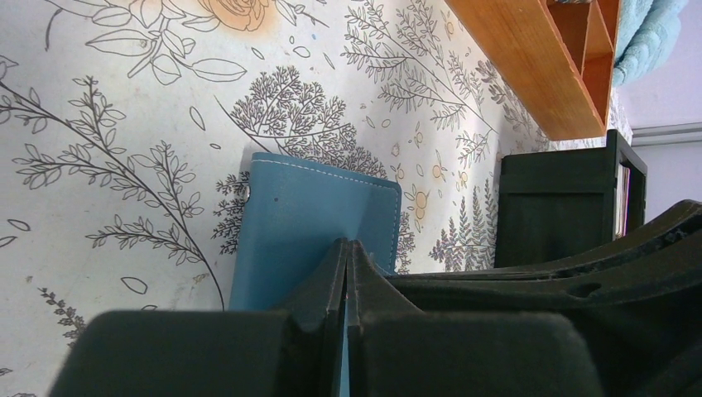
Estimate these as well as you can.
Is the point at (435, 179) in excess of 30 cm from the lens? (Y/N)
N

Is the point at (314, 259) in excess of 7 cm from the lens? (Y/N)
Y

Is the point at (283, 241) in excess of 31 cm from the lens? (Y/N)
N

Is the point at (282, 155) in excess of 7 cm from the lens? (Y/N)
Y

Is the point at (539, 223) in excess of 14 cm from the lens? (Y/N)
Y

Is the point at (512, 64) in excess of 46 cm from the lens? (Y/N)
N

